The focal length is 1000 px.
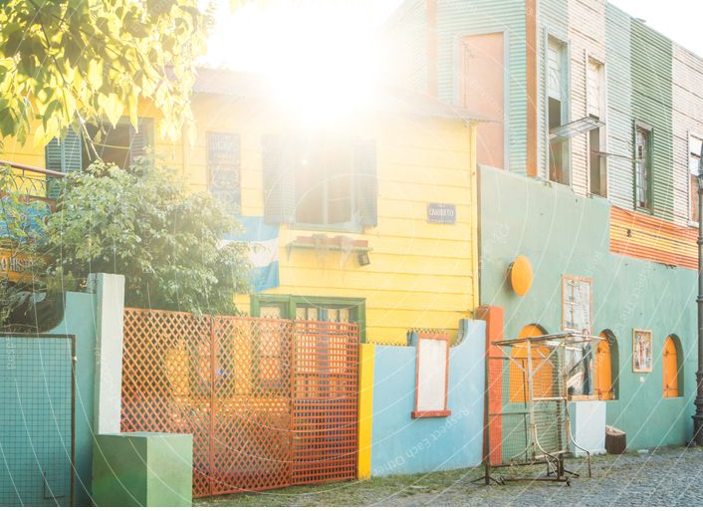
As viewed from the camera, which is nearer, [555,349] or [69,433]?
[69,433]

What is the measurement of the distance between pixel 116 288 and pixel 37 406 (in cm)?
111

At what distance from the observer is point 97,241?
8.41 metres

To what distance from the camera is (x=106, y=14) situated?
6.81 meters

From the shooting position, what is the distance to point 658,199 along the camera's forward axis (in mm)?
15679

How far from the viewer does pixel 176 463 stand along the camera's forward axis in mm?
7272

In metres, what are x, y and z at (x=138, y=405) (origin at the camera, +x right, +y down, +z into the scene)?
(-1.76, 1.24, 8.27)

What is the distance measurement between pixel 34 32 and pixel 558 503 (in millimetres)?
6008

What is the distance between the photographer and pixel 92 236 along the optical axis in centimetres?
841

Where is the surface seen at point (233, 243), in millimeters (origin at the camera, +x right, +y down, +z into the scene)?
(-1108, -112, 9407)

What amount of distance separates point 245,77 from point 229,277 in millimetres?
2121

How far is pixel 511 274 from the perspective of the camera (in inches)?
520

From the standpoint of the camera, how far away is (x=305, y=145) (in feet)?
35.5

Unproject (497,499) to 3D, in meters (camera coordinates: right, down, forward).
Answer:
(1.36, 2.27, 9.29)

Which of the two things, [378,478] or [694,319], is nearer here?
[378,478]

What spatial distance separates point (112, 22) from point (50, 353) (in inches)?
99.1

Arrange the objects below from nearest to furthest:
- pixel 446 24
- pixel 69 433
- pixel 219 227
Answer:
pixel 69 433 < pixel 219 227 < pixel 446 24

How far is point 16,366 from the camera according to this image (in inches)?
289

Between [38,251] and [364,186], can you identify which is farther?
[364,186]

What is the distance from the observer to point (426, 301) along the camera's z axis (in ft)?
39.2

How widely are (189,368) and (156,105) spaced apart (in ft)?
8.48

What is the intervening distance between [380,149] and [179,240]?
357 cm

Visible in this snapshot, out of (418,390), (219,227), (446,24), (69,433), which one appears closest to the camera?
(69,433)
